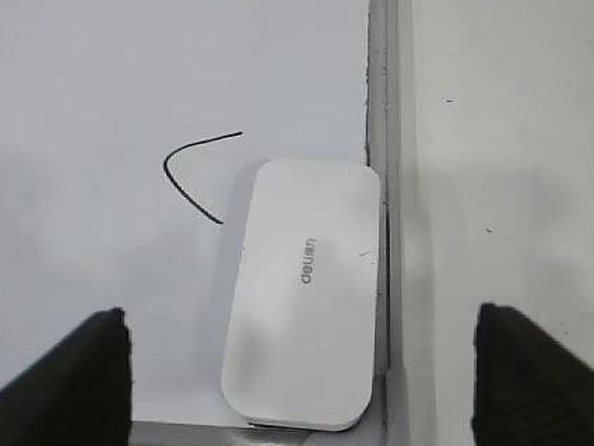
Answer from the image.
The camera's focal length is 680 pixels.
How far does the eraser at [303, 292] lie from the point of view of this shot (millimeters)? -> That's 294 mm.
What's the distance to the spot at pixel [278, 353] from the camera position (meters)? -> Close to 0.28 m.
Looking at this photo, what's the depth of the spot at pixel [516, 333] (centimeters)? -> It's roughly 10 cm from the lens.
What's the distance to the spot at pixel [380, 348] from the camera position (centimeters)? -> Roughly 31 cm from the viewpoint.
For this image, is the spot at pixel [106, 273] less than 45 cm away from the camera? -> Yes
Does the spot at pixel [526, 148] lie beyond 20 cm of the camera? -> Yes
